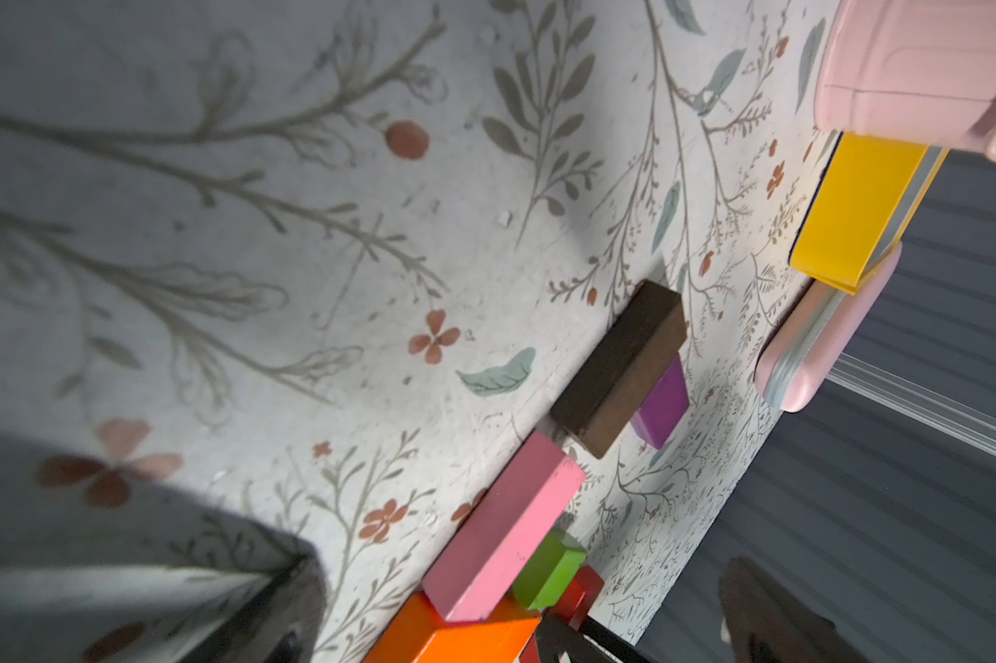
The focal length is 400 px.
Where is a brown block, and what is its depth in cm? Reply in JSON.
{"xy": [628, 362], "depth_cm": 13.9}
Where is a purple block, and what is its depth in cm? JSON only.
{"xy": [664, 407], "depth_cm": 18.4}
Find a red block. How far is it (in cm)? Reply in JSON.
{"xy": [584, 590], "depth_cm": 23.2}
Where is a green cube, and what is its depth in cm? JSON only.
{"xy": [544, 579], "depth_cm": 17.0}
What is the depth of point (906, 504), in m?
0.64
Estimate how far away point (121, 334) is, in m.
0.06
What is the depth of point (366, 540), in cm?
10.6
